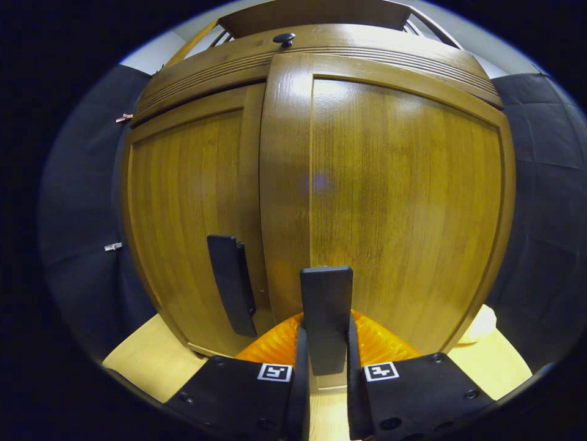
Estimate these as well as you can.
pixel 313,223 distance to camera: 14.2 cm
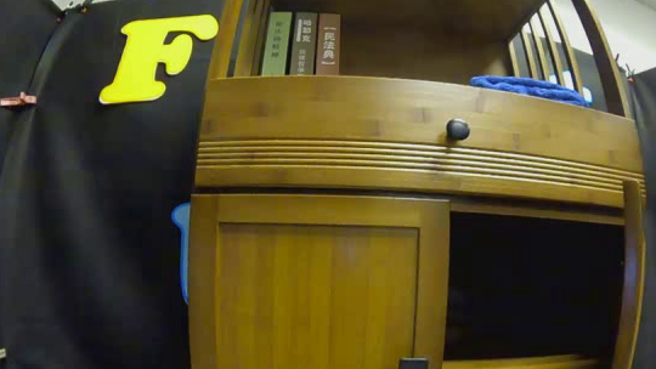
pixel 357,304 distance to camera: 39.3 cm
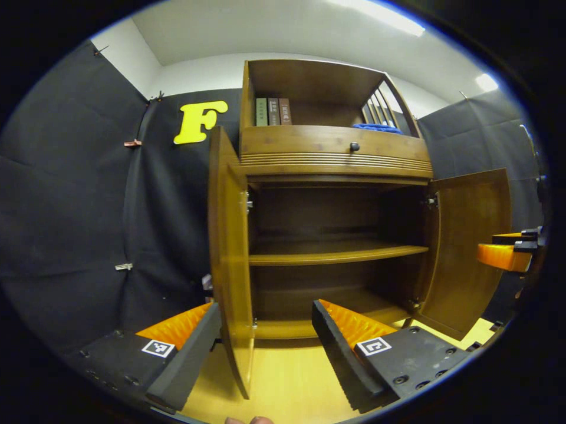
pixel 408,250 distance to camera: 43.0 cm
